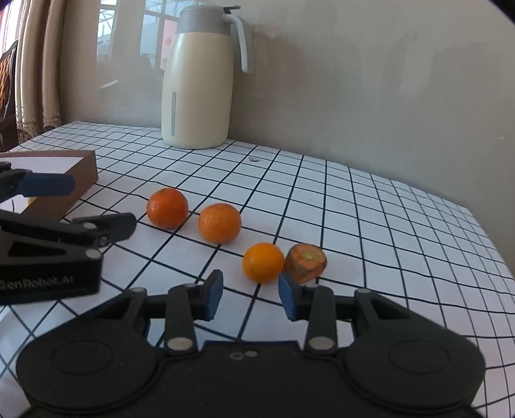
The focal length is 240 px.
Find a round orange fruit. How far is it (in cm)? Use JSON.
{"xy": [167, 206], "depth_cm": 21.9}
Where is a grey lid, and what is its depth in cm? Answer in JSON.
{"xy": [202, 18], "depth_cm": 29.0}
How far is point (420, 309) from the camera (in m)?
0.180
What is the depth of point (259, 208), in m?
0.287
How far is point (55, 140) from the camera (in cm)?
42.6
